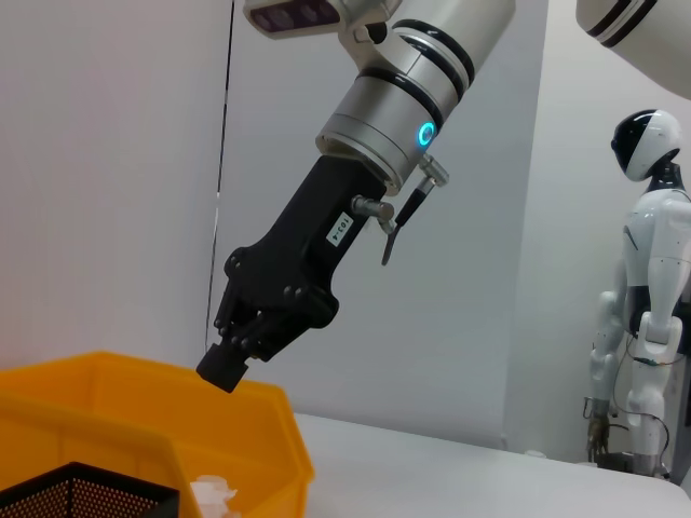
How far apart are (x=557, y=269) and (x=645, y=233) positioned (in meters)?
0.595

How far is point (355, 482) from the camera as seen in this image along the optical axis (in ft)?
2.100

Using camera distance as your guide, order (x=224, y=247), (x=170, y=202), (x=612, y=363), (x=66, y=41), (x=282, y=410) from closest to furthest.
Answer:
(x=282, y=410), (x=66, y=41), (x=170, y=202), (x=224, y=247), (x=612, y=363)

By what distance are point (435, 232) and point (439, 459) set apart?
10.63 inches

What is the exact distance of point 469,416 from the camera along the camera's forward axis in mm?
810

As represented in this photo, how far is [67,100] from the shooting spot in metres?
0.589

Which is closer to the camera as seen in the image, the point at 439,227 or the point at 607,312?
the point at 439,227

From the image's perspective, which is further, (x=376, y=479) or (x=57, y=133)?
(x=376, y=479)

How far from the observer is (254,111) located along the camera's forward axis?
874 millimetres

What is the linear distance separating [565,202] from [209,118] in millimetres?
1902

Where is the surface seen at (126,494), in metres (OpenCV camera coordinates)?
(-0.110, 0.122, 0.347)

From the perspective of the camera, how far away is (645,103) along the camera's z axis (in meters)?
2.394

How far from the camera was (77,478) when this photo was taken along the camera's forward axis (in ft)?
1.177

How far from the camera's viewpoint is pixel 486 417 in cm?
80.6

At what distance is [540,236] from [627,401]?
875 mm

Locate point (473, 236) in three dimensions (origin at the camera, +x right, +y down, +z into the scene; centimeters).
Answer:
(16.6, -3.1, 80.8)

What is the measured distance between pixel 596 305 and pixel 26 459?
90.92 inches

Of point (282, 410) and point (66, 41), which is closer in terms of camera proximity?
point (282, 410)

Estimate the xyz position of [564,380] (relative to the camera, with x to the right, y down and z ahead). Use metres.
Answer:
(0.841, 0.444, 2.470)

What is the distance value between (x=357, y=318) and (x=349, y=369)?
66mm

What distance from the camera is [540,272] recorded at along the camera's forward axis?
2.489m

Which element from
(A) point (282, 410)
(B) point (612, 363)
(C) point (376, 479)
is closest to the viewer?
(A) point (282, 410)

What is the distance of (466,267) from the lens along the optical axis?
2.657 feet
